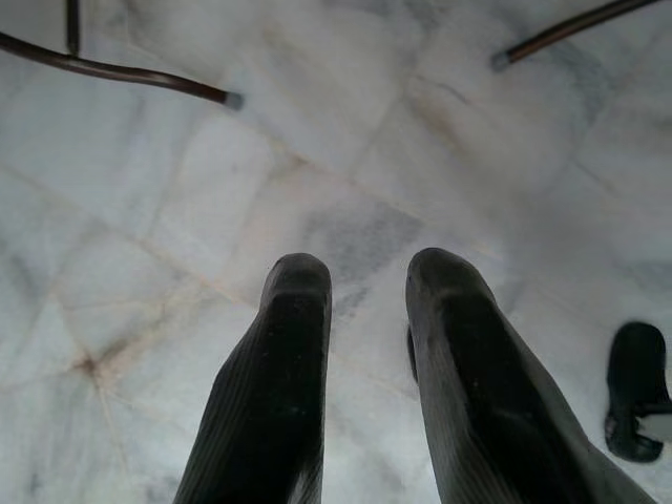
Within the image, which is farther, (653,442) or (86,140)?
(86,140)

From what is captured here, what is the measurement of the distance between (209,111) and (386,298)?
43.1cm

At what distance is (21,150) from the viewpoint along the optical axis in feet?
2.64

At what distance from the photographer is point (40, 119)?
81.2 centimetres

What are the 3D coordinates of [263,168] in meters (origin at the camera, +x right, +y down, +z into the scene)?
(-0.123, -0.140, 0.697)

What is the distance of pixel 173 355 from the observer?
2.263 ft

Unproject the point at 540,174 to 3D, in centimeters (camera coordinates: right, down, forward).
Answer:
(31.0, -12.2, 65.1)

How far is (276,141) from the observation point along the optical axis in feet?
2.29

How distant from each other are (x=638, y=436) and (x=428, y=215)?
432 mm

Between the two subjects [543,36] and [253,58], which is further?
[253,58]

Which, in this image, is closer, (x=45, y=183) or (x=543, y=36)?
(x=543, y=36)

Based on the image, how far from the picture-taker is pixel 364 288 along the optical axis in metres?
0.67

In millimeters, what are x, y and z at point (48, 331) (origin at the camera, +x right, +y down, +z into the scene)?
(-488, 130, 716)

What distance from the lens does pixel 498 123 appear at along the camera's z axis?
66.4 cm

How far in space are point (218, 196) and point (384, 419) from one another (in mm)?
439

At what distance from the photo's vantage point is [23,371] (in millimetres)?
717

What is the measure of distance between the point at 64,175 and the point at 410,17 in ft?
2.18

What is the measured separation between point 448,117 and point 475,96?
0.05 m

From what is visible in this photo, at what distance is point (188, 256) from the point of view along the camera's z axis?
2.291ft

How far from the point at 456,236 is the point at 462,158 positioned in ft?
0.41

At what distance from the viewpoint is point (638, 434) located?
60.1 cm
